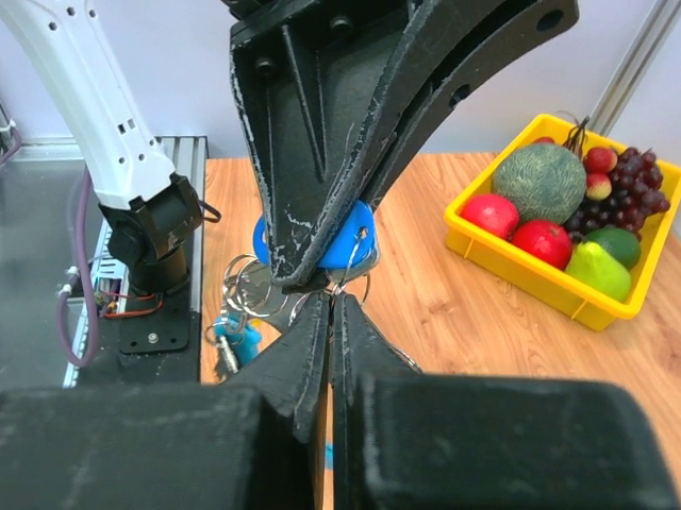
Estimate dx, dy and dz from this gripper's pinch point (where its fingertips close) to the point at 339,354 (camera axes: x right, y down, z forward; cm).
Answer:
(0.9, 0.3, -5.4)

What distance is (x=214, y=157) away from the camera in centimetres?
78.8

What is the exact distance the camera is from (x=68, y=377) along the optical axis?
1.468ft

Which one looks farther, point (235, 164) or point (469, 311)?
point (235, 164)

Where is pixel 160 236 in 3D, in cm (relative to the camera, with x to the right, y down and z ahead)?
(-17.2, -1.8, 43.0)

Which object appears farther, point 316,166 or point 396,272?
point 396,272

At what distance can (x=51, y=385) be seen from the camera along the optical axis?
1.448 ft

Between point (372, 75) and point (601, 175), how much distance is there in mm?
612

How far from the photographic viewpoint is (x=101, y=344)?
475 mm

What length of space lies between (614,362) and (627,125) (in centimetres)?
50.0

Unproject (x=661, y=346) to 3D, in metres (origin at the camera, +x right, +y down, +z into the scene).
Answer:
(0.389, 0.112, 0.559)

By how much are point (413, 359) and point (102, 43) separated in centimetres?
42.3

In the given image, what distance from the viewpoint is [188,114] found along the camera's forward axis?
0.729 metres

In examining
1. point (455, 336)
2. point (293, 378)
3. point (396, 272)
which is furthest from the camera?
point (396, 272)

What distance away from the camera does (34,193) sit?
24.46 inches

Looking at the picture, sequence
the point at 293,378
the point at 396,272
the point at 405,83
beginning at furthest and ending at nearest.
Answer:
1. the point at 396,272
2. the point at 405,83
3. the point at 293,378

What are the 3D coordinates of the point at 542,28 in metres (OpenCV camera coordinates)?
(0.060, -0.067, 0.135)

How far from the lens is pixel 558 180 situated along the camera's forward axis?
1.942 ft

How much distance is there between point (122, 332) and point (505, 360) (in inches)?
16.72

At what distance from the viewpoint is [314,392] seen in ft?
0.248

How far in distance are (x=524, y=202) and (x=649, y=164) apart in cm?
21.2

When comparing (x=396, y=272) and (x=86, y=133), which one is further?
(x=396, y=272)

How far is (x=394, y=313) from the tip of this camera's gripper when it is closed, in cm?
41.2

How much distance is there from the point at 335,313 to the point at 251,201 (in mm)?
564

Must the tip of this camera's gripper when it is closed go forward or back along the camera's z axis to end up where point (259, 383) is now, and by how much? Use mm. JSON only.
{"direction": "back", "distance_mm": 70}

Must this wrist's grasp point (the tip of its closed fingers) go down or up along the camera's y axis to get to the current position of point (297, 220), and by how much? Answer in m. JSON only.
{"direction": "up", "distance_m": 0.028}

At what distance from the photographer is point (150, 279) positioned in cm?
49.1
